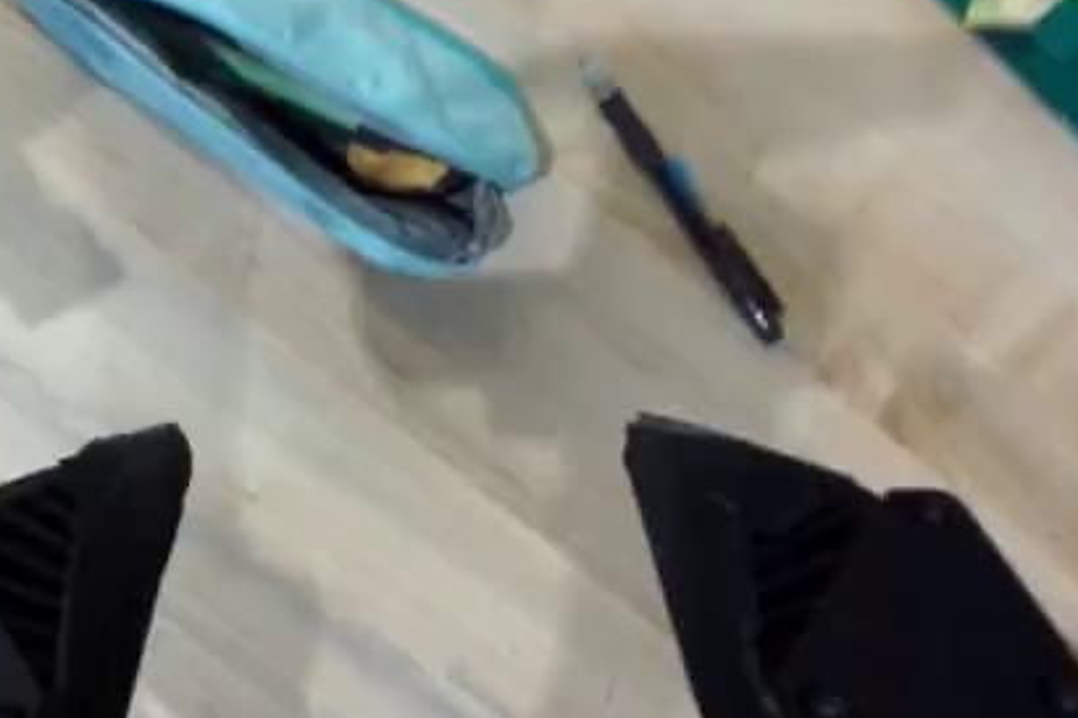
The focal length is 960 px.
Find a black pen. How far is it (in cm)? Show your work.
Pixel: (719, 248)
Edge pixels: (590, 67), (781, 337)
Size in pixels = √((781 - 590)² + (337 - 67)²) = 331 px
Real size ≈ 13.9 cm
Depth = focal length · real size / size in pixels = 960 · 13.9 / 331 = 40.3 cm
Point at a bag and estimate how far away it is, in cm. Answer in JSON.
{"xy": [364, 114], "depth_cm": 34.0}
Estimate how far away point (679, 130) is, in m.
0.400
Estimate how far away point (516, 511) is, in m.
0.453
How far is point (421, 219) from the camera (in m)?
0.384
